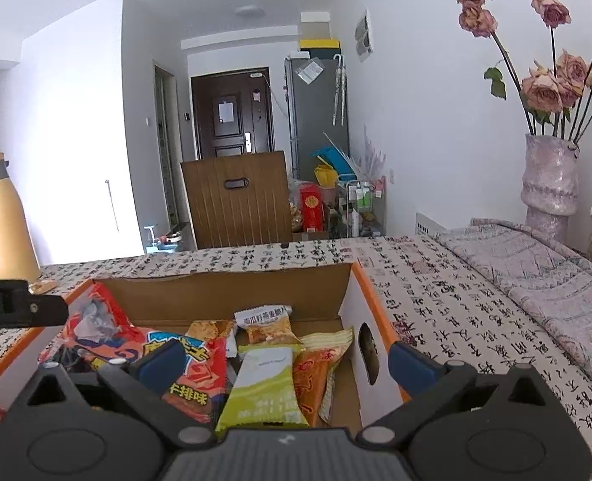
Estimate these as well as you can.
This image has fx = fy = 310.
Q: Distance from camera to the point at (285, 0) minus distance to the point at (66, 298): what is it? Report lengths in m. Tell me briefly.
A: Looks like 2.54m.
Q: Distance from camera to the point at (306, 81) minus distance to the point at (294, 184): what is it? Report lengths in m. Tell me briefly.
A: Looks like 0.62m.
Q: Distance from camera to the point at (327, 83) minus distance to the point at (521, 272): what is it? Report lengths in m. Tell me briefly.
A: Looks like 2.30m.
